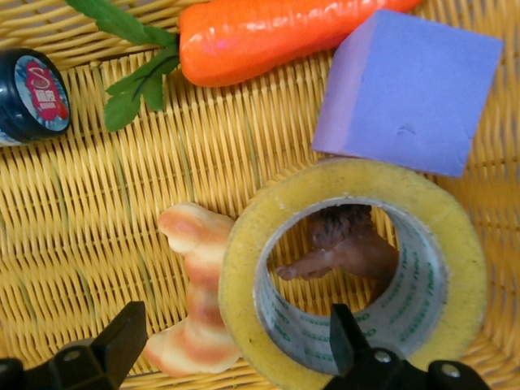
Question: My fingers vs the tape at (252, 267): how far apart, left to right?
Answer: right: 0.6 cm

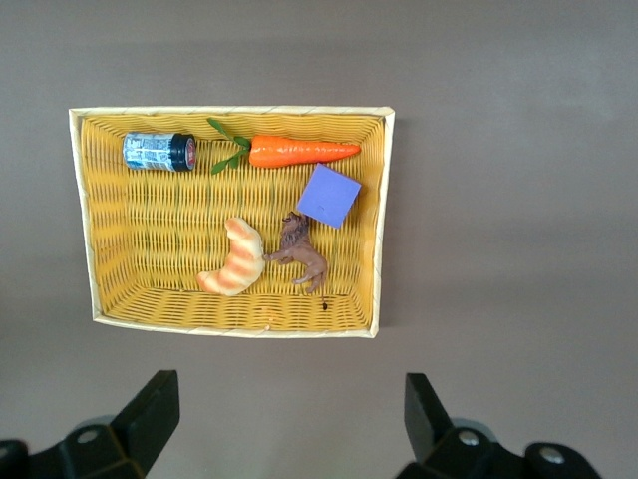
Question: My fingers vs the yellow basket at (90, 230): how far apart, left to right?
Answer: left: 28.5 cm

